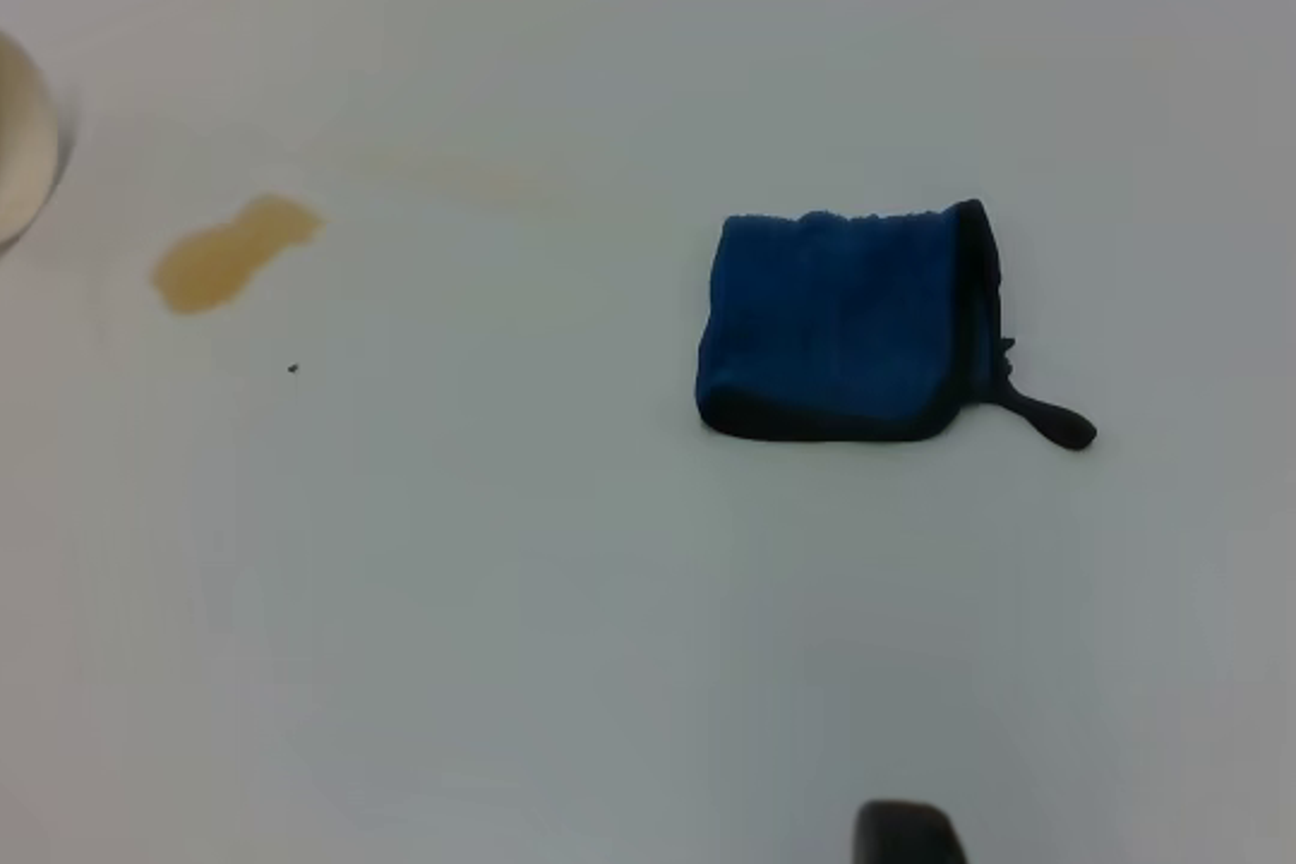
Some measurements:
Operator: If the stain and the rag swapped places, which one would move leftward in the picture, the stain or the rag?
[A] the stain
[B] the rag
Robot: B
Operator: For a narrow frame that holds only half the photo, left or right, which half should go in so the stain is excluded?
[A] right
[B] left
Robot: A
